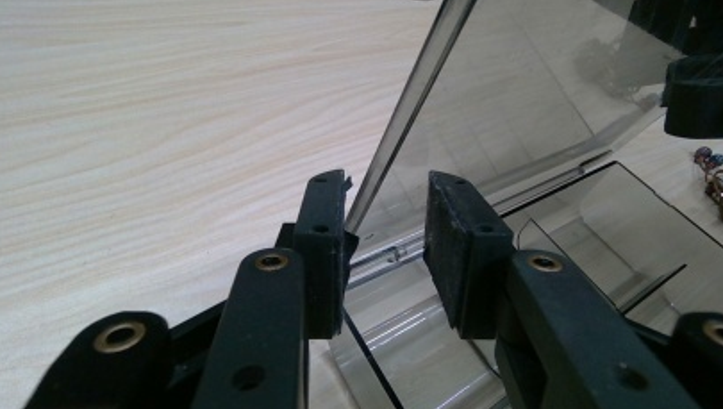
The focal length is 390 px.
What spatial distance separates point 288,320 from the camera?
60 millimetres

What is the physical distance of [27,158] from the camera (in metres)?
0.208

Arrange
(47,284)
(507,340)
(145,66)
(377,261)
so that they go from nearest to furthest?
(507,340)
(377,261)
(47,284)
(145,66)

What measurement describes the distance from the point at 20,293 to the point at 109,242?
0.125 feet

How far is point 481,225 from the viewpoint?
3.23 inches

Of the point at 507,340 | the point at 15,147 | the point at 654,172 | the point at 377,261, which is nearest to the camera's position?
the point at 507,340

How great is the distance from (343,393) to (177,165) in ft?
0.504

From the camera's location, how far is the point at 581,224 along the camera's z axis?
0.796 ft

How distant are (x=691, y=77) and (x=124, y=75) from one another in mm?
325

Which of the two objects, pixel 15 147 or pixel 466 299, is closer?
pixel 466 299

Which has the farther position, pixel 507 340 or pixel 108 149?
pixel 108 149

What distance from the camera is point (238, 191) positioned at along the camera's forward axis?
8.56 inches

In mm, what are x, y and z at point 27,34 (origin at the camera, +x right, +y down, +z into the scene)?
(-235, -119, 272)

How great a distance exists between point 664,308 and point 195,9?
15.77 inches

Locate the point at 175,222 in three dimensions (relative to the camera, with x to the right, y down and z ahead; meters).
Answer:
(-0.095, 0.009, 0.198)

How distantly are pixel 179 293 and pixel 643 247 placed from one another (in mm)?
245

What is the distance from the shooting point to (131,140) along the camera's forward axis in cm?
22.8

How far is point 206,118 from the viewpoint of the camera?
25.0cm

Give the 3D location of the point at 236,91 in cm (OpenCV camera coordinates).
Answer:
(-8.7, -7.9, 27.1)

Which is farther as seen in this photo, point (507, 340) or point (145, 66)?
point (145, 66)

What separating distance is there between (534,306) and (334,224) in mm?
42

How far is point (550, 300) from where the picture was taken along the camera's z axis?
64 mm

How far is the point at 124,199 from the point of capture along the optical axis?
0.662 feet
